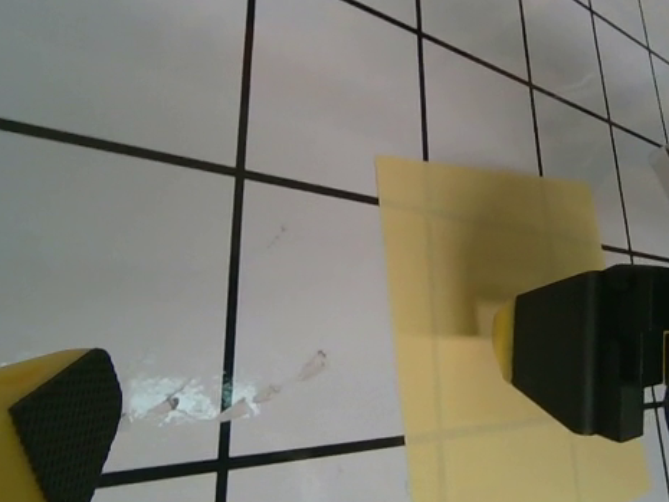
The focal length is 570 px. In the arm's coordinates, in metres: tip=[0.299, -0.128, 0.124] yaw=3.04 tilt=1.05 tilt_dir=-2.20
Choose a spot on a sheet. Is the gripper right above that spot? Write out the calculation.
Sheet: at (488, 253)
Spot straight below the gripper: (142, 388)
Error right in the picture ~ 0.168 m
Error up in the picture ~ 0.069 m
Picture right, in the arm's axes = (cos(yaw), sin(yaw)) = (cos(3.04), sin(3.04)) = (-0.995, 0.101)
Picture up, in the arm's axes = (-sin(yaw), cos(yaw)) = (-0.101, -0.995)
Move = error right * picture right + error up * picture up = 0.168 * (-0.995, 0.101) + 0.069 * (-0.101, -0.995) = (-0.174, -0.052) m
Goal = tip + move = (0.299, -0.128) + (-0.174, -0.052) = (0.125, -0.180) m
Distance to move = sqrt((-0.174)**2 + (-0.052)**2) = 0.182 m
Lined up (within 0.02 m)? 0.182 >= 0.02, so no
